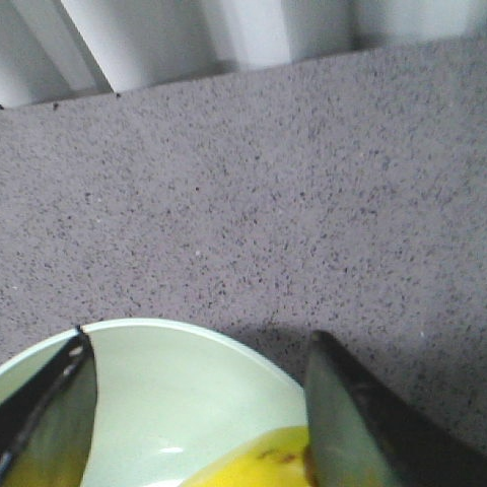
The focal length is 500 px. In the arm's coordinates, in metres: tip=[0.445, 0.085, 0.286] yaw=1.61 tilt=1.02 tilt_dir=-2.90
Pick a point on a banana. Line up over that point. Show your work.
Banana: pixel (270, 461)
Going straight down, the gripper lands at: (259, 433)
Error right in the image ≈ 0.004 m
Error up in the image ≈ -0.009 m
Image right, in the arm's axes = (cos(yaw), sin(yaw)) = (cos(1.61), sin(1.61)) = (-0.039, 0.999)
Image up, in the arm's axes = (-sin(yaw), cos(yaw)) = (-0.999, -0.039)
Move = error right × image right + error up × image up = 0.004 × (-0.039, 0.999) + (-0.009) × (-0.999, -0.039) = (0.009, 0.004) m
Goal = tip + move = (0.445, 0.085) + (0.009, 0.004) = (0.454, 0.089) m
Distance to move = √(0.009² + 0.004²) = 0.010 m
Lined up to begin with (within 0.02 m)? 0.010 < 0.02, so yes
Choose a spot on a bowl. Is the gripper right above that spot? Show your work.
Bowl: pixel (185, 393)
Going straight down, the gripper lands at: (259, 433)
Error right in the image ≈ -0.044 m
Error up in the image ≈ 0.035 m
Image right, in the arm's axes = (cos(yaw), sin(yaw)) = (cos(1.61), sin(1.61)) = (-0.039, 0.999)
Image up, in the arm's axes = (-sin(yaw), cos(yaw)) = (-0.999, -0.039)
Move = error right × image right + error up × image up = -0.044 × (-0.039, 0.999) + 0.035 × (-0.999, -0.039) = (-0.033, -0.045) m
Goal = tip + move = (0.445, 0.085) + (-0.033, -0.045) = (0.412, 0.040) m
Distance to move = √((-0.033)² + (-0.045)²) = 0.056 m
Lined up (within 0.02 m)? 0.056 ≥ 0.02, so no
